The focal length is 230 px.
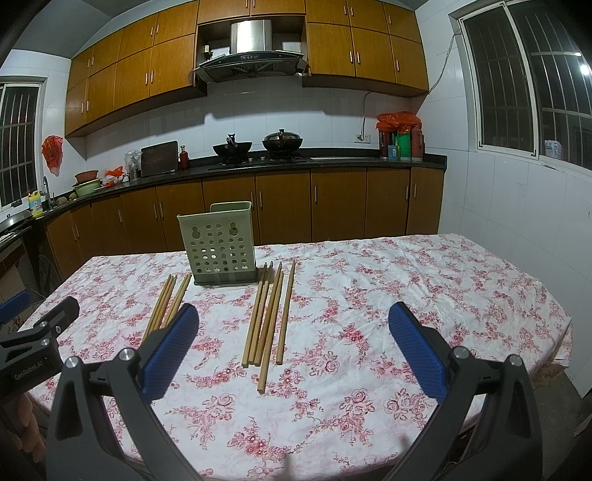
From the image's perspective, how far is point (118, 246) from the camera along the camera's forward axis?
1563mm

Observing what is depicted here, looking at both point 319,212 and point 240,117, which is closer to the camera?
point 319,212

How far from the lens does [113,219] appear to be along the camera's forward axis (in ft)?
4.83

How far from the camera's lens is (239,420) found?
17.8 centimetres

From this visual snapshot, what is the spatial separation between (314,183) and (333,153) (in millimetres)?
659

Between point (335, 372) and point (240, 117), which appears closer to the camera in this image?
point (335, 372)

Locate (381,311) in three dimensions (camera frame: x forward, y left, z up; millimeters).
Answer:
(334, -135, -113)

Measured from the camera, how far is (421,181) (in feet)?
5.33

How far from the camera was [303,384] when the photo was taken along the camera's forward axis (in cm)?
22.4

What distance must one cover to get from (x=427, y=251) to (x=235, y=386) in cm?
53.4

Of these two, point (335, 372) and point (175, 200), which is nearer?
point (335, 372)

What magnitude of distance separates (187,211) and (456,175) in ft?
6.97

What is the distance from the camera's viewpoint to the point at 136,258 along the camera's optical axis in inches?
20.98

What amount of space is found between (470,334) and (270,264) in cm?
41.9

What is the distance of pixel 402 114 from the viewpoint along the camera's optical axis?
71.23 inches

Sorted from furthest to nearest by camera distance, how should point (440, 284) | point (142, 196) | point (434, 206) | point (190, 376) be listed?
point (434, 206)
point (142, 196)
point (440, 284)
point (190, 376)

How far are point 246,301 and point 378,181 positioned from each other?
1.51 metres

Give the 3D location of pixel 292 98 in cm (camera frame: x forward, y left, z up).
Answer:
(181.4, 3.2, 130.2)

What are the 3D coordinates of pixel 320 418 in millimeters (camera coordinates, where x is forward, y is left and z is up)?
(182, -26, -182)

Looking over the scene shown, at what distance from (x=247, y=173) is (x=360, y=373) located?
1.46m

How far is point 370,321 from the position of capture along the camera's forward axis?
31.6cm

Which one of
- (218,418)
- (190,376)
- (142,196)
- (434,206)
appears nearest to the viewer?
(218,418)

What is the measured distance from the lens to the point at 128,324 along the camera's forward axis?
0.978ft
